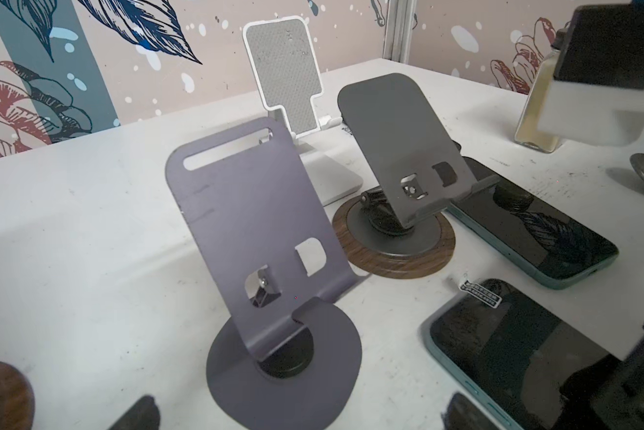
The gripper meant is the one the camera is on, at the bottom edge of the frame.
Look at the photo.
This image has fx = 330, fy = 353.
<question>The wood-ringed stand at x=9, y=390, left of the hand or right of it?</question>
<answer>left</answer>
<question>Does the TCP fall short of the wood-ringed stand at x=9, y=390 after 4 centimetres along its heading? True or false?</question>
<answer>true</answer>
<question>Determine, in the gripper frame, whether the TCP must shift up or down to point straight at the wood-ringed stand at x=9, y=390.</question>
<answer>down</answer>
